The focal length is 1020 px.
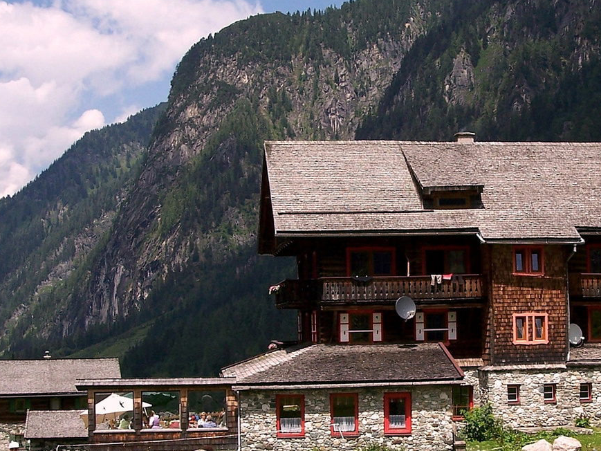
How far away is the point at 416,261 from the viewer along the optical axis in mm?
47446

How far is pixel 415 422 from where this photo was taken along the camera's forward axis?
41586 mm

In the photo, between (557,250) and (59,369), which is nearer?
(557,250)

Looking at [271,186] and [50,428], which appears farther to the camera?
[50,428]

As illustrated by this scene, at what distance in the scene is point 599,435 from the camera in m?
41.9

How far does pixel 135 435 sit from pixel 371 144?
65.1ft

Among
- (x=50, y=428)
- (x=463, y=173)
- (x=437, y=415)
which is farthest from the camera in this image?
(x=50, y=428)

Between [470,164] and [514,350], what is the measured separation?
33.3ft

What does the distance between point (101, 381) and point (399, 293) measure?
540 inches

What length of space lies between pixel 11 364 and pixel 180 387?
34.8m

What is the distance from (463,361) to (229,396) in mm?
11468

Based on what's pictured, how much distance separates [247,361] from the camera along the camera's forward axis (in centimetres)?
4875

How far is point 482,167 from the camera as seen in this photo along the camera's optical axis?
50.7 metres

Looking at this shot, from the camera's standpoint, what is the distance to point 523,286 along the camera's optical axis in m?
46.3

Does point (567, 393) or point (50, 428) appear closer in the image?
point (567, 393)

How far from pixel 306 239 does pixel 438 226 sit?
240 inches

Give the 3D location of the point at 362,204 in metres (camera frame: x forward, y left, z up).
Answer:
(47.42, -2.92, 0.98)

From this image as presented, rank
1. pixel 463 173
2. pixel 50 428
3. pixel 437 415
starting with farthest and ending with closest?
pixel 50 428
pixel 463 173
pixel 437 415

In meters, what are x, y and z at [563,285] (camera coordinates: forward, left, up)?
(46.66, -12.24, -2.78)

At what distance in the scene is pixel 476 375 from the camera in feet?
153

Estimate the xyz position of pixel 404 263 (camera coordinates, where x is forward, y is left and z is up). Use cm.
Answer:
(4773, -490, -181)

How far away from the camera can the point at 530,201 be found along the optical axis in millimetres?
48215

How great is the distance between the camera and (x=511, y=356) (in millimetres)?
45731
